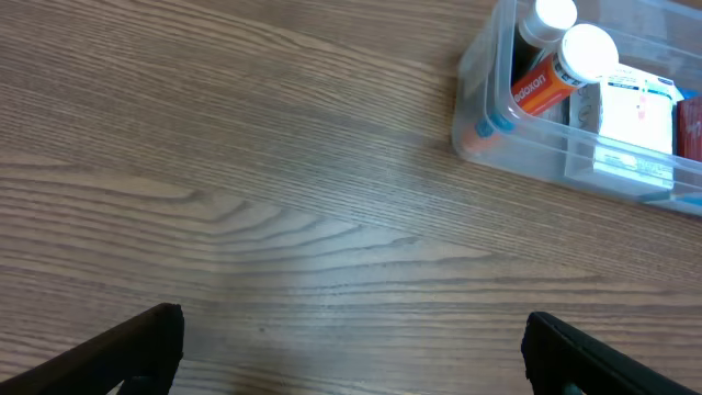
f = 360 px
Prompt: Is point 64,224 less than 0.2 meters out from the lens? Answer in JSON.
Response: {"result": false}

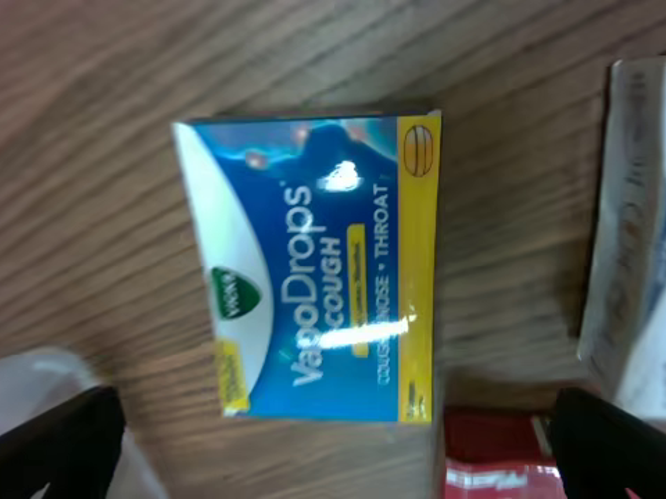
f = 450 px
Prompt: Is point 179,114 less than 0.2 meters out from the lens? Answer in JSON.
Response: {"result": true}

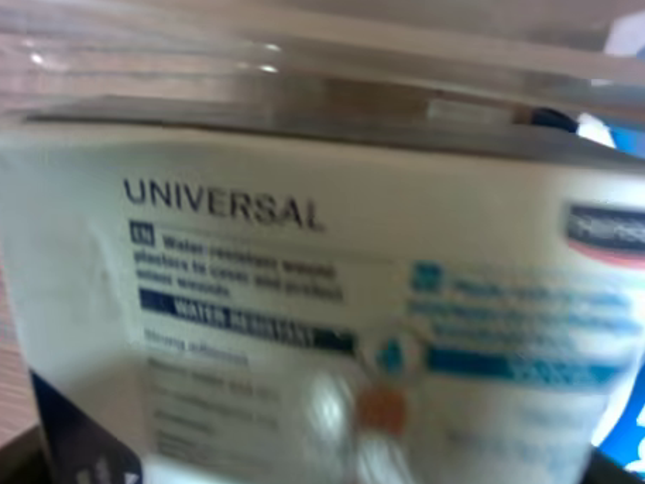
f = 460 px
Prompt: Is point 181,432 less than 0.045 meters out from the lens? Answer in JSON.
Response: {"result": false}

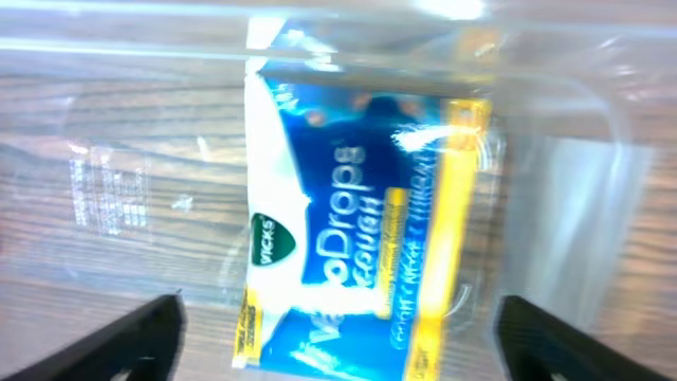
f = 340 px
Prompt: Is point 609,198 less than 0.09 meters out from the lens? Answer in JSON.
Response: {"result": false}

